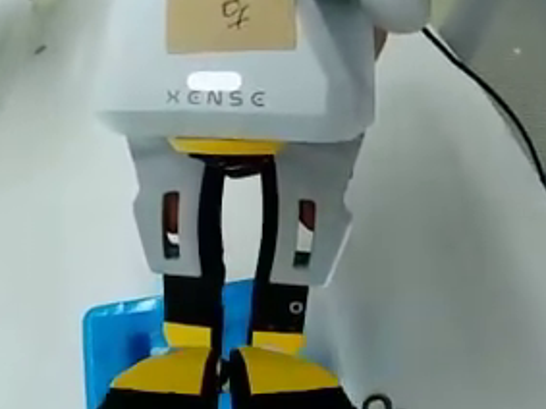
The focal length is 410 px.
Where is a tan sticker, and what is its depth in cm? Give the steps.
Pixel: (238, 16)
Opposite edges: (167, 18), (297, 13)
Span in pixels = sqrt((297 - 167)^2 + (18 - 13)^2) = 130 px
Actual span ≈ 2.6 cm
Distance from the camera = focal length * actual span / span in pixels = 410 * 2.6 / 130 = 8.2 cm
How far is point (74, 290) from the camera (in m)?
0.298
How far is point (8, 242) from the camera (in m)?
0.339
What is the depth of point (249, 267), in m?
0.284
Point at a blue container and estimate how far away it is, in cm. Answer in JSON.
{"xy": [122, 334], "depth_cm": 24.9}
